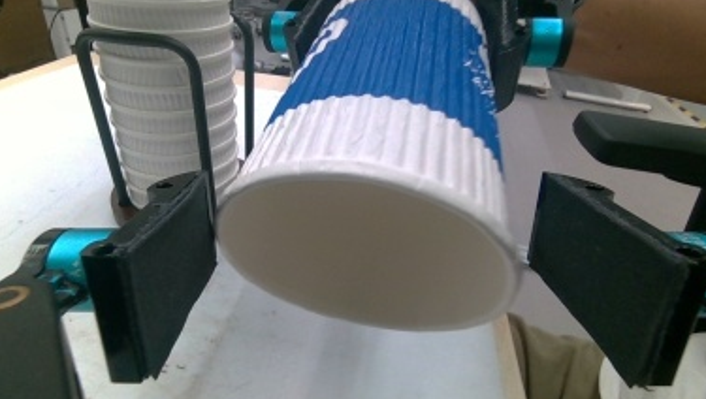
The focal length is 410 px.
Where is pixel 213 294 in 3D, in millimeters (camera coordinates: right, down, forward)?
(-80, 54, 230)

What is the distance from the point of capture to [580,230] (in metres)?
0.088

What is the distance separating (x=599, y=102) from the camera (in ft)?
8.695

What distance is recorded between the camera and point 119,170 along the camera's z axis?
0.256 m

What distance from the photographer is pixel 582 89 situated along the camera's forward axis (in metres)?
2.866

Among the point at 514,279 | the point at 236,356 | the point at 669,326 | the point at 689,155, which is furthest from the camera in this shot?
the point at 689,155

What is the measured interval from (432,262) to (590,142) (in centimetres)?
33.1

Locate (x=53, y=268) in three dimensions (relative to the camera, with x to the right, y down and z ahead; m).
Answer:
(-0.057, 0.013, 0.075)

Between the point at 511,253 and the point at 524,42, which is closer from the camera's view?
the point at 511,253

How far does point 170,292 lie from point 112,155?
21.0 cm

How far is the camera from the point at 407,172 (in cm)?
7.8

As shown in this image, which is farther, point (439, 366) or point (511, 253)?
point (439, 366)

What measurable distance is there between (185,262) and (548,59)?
12.2cm

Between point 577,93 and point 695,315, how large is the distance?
3.080m

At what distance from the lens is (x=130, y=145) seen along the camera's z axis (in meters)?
0.239

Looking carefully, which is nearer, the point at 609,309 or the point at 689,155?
the point at 609,309

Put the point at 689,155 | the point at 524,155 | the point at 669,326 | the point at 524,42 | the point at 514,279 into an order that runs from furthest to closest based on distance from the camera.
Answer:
the point at 524,155, the point at 689,155, the point at 524,42, the point at 514,279, the point at 669,326

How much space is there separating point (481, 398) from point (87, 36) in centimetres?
26.9

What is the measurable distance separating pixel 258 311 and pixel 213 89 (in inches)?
5.09

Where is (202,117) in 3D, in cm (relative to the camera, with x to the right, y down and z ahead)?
(-8.4, -4.5, 22.2)

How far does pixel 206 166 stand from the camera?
9.41 inches

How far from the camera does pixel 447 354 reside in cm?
21.7

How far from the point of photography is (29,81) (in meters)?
0.456
